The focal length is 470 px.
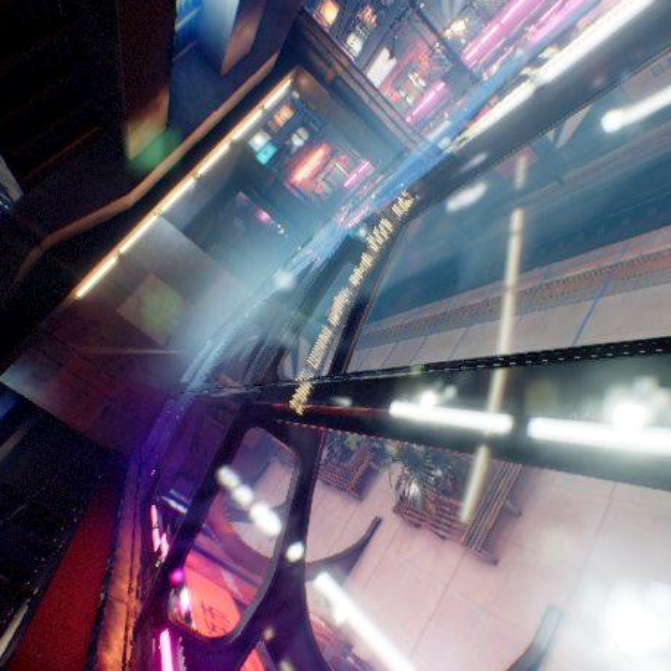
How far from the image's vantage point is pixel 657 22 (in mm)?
3054

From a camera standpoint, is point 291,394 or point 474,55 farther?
point 474,55

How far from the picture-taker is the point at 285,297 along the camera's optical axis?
1151cm

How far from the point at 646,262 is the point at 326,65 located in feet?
57.1

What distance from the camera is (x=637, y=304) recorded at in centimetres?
1187

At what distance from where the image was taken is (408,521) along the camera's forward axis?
1300 cm

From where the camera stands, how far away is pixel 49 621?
651 centimetres

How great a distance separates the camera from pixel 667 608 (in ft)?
22.1

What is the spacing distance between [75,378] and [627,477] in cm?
2879

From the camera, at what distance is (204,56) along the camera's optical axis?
789 inches

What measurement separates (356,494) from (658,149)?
1641 centimetres

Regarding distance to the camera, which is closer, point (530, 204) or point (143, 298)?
point (530, 204)

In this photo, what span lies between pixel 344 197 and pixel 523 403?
116ft

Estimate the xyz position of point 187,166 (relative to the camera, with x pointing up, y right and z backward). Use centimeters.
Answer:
(715, -627, -2087)

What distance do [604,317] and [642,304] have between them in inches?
40.9

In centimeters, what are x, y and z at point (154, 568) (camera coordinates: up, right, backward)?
(-389, -297, -778)

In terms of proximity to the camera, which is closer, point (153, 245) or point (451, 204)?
point (451, 204)

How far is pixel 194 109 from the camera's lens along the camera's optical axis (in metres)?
19.8

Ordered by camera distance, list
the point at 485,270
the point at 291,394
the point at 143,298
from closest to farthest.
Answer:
the point at 291,394 → the point at 485,270 → the point at 143,298

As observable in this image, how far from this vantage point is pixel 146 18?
41.5ft

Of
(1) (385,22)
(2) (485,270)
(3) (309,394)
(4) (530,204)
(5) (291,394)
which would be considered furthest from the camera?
(1) (385,22)

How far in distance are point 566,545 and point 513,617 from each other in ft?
5.68

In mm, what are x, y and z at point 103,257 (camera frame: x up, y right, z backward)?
(2993, -9064, -19217)
